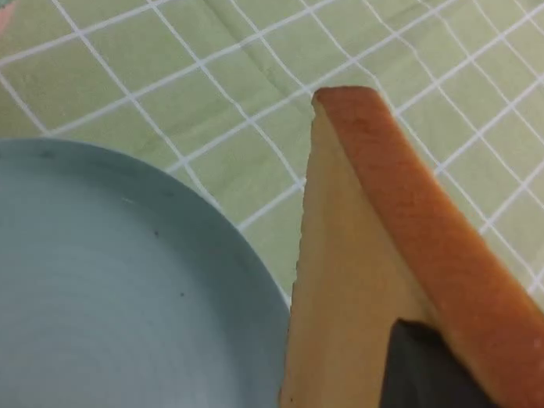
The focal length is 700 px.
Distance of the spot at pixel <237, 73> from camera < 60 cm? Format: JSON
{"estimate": true}
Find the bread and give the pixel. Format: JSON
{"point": [355, 271]}
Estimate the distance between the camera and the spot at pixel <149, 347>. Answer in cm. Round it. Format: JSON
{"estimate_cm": 27}
